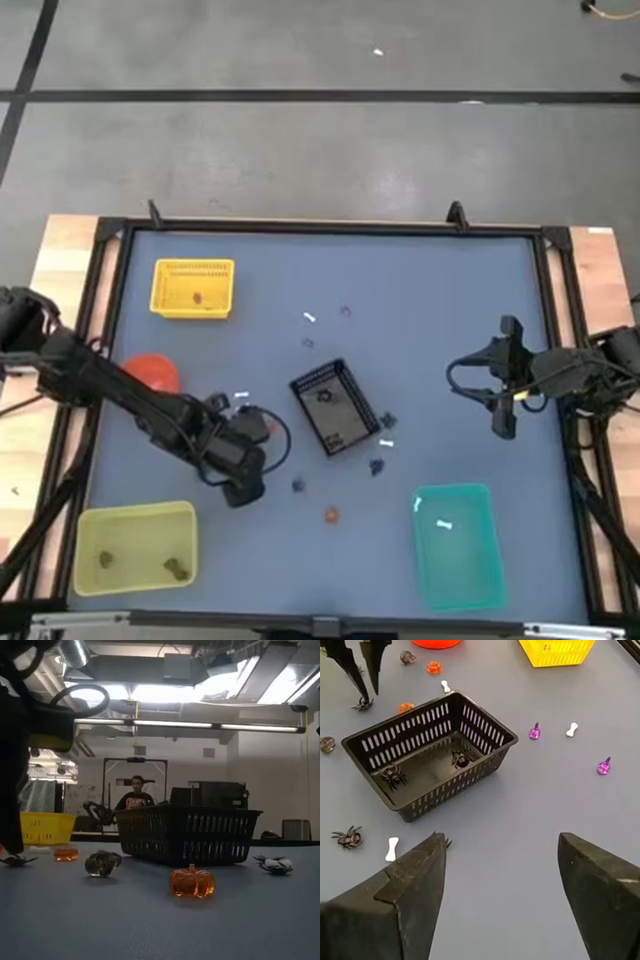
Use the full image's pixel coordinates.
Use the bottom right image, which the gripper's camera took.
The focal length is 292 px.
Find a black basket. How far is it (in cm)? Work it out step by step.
Position in the image: (430, 752)
Endpoints: (410, 709), (460, 791)
Apparent size = sqrt((460 - 410)**2 + (791 - 709)**2) = 96 px
Actual size ~ 10.9 cm
Depth = focal length * actual size / apparent size = 292 * 10.9 / 96 = 33.2 cm
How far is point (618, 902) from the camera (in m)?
0.070
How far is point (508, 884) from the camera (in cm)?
27.2
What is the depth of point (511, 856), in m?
0.289
